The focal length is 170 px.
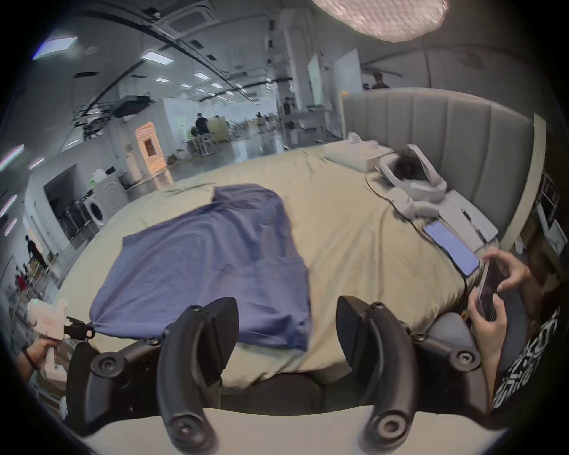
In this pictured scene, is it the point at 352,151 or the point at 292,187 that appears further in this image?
the point at 352,151

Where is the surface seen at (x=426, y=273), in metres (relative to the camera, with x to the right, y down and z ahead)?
(0.261, 0.084, 0.230)

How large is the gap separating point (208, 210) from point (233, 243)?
0.23 metres

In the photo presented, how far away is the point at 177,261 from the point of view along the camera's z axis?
0.37 m

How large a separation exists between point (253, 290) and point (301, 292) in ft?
0.26

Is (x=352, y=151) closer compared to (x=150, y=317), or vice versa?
(x=150, y=317)

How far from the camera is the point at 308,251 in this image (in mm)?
333

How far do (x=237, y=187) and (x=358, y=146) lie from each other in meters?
0.54

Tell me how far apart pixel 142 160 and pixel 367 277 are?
8412mm

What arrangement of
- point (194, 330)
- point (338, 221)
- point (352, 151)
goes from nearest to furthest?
point (194, 330) < point (338, 221) < point (352, 151)

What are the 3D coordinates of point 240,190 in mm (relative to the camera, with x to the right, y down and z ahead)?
(-152, -131, 565)

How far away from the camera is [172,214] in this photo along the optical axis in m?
0.60

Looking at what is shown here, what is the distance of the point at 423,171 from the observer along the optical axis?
422 mm

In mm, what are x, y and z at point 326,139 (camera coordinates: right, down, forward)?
(966, -2032, 3482)

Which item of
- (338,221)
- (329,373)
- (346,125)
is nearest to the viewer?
(329,373)

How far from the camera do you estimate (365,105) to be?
0.68 meters

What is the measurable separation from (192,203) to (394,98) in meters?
0.98

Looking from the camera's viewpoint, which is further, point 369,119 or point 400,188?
point 369,119

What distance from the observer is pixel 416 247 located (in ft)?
0.93

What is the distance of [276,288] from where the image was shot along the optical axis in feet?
0.83

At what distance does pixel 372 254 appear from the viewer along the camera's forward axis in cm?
29.5

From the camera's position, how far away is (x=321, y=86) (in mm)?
2870

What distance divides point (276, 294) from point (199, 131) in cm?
707.2
